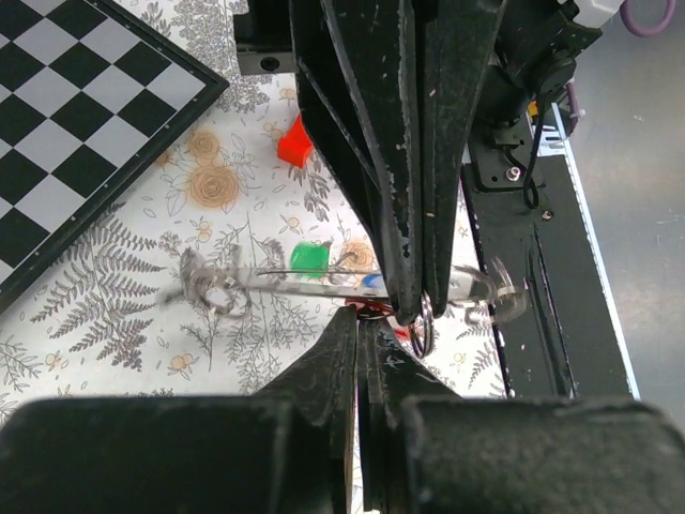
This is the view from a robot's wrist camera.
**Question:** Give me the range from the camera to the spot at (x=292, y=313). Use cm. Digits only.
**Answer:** 39.2

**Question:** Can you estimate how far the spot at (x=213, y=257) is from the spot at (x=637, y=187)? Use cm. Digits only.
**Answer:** 44.4

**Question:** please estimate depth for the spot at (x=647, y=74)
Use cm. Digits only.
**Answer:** 53.2

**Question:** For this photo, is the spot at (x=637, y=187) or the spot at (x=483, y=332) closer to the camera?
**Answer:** spot at (x=483, y=332)

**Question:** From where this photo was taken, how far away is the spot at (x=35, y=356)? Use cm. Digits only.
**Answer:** 35.6

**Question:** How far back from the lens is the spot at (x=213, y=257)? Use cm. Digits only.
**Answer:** 39.6

